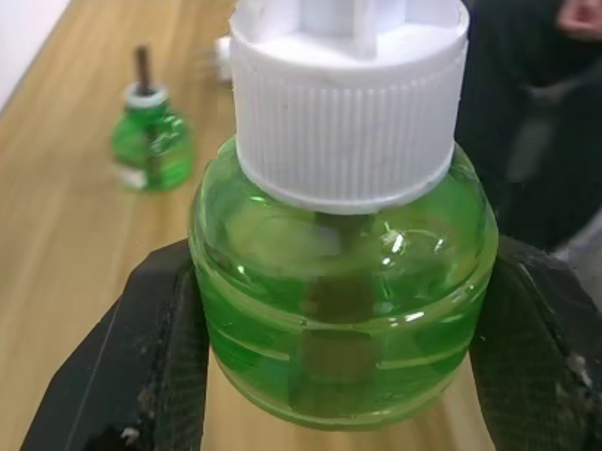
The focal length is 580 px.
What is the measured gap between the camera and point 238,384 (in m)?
0.085

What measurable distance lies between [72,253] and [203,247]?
0.223 meters

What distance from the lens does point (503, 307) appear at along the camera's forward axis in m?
0.077

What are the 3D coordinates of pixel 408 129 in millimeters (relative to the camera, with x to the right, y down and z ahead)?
(11, -10, 60)

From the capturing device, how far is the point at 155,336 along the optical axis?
6.6 centimetres

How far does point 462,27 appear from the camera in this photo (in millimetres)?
61

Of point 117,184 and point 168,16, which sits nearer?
point 117,184

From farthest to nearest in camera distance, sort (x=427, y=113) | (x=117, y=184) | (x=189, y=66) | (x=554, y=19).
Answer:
(x=554, y=19)
(x=189, y=66)
(x=117, y=184)
(x=427, y=113)

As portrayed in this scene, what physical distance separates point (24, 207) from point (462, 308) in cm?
28.1

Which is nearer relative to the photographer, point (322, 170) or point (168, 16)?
point (322, 170)

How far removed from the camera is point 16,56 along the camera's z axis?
1.411 ft

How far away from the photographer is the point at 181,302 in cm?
7.3

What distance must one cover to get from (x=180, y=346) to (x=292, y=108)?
0.104 ft

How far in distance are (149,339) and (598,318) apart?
5.1cm

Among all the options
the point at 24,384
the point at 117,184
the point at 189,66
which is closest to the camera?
the point at 24,384

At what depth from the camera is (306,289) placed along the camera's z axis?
71mm

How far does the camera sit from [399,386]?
0.079 m

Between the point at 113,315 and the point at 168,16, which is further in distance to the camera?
the point at 168,16

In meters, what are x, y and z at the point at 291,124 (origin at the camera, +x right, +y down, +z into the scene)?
(-0.001, -0.011, 0.061)

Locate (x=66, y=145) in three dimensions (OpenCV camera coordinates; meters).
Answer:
(-0.144, -0.049, 0.346)

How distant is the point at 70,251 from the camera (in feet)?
0.908
